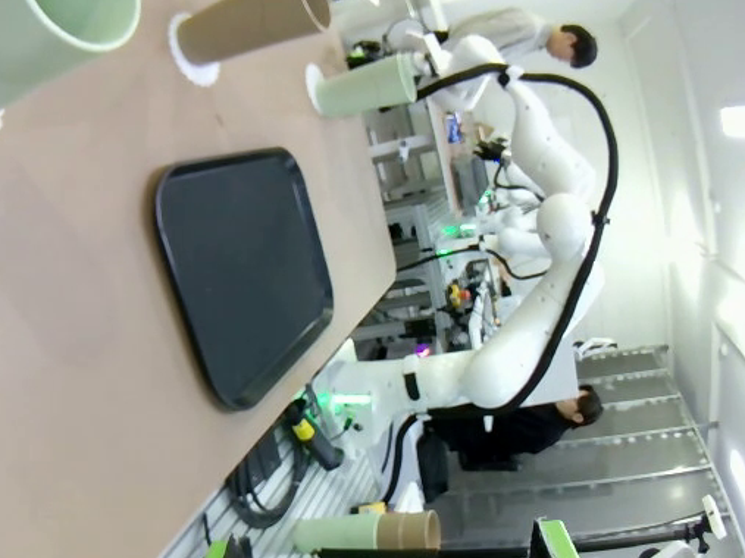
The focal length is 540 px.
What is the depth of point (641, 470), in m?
3.69
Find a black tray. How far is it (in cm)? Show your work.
Pixel: (235, 225)
Endpoints: (217, 158), (277, 381)
Span in pixels = sqrt((277 - 217)**2 + (381 - 158)**2) = 231 px
True span ~ 26.6 cm
Depth = focal length * true span / span in pixels = 540 * 26.6 / 231 = 62.2 cm
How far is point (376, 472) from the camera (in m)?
1.32
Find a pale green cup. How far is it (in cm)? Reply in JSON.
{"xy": [3, 43], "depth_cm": 17.8}
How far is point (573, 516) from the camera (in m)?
3.56
